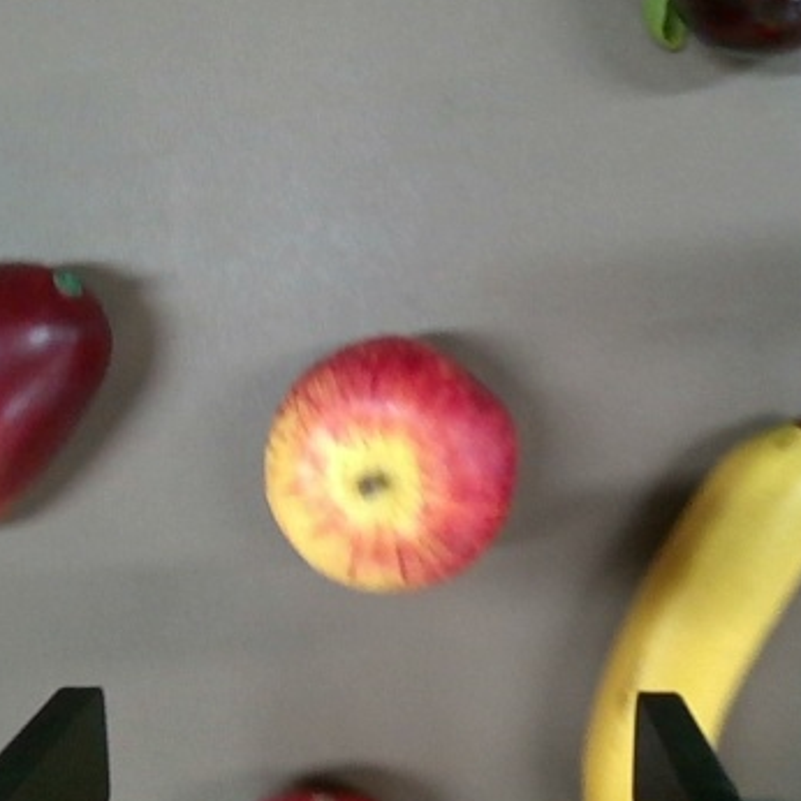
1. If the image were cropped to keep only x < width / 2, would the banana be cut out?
yes
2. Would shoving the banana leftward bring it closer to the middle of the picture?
yes
